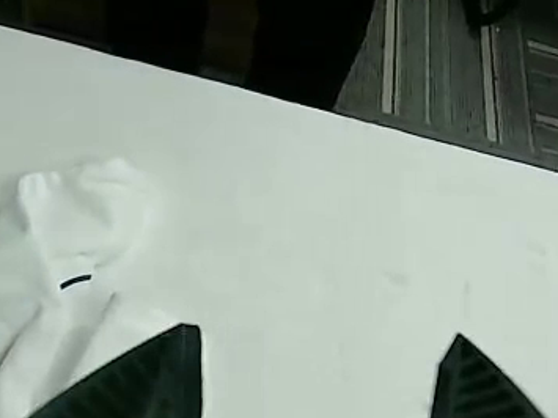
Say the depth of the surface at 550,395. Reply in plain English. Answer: The camera depth at the surface at 550,395 is 40.8 cm.
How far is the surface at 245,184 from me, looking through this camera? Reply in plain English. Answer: From the lens, the surface at 245,184 is about 44.5 cm away.
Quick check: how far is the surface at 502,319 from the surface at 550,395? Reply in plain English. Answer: In the real scene, the surface at 502,319 and the surface at 550,395 are separated by 5.0 cm, point to point.
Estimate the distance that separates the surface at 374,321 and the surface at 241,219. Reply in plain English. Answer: The segment joining the surface at 374,321 and the surface at 241,219 has a length of 10.0 cm.
